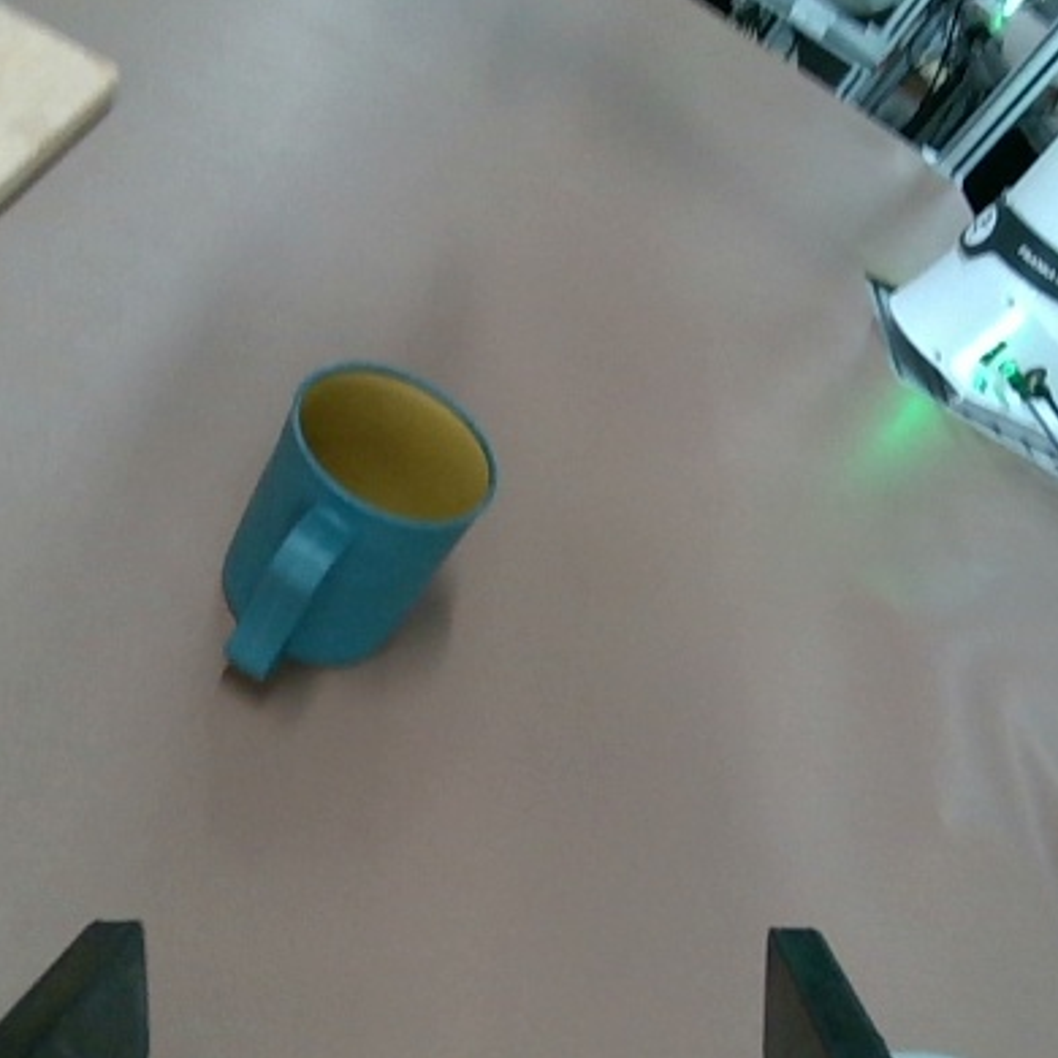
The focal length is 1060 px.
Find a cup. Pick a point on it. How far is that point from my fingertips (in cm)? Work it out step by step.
Where the fingertips would meet: at (460, 949), depth ≈ 16.4 cm
Cup: at (351, 522), depth ≈ 35.8 cm
Forward = object depth - fingertip depth = 35.8 - 16.4 = 19.4 cm
Right of the fingertips ≈ -4.9 cm
Down from the fingertips ≈ -7.2 cm
Distance = √(forward² + right² + down²) = √(19.4² + (-4.9)² + (-7.2)²) = 21.3 cm
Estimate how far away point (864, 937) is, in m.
0.480
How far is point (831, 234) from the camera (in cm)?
110.8
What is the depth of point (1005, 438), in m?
0.982
